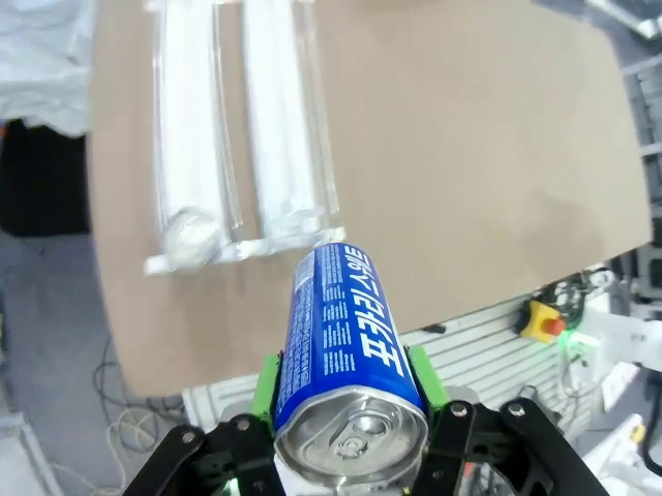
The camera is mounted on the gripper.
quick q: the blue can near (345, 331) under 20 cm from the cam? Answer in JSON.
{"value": true}
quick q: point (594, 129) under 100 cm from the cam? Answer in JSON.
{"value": true}
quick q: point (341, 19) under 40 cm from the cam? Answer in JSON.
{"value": false}
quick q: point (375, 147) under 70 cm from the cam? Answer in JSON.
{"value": true}
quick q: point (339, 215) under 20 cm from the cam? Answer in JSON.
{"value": false}
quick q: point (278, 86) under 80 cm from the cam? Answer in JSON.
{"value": true}
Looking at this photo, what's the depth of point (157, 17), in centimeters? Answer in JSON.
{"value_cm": 39.0}
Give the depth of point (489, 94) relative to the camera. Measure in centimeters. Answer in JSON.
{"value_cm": 55.7}
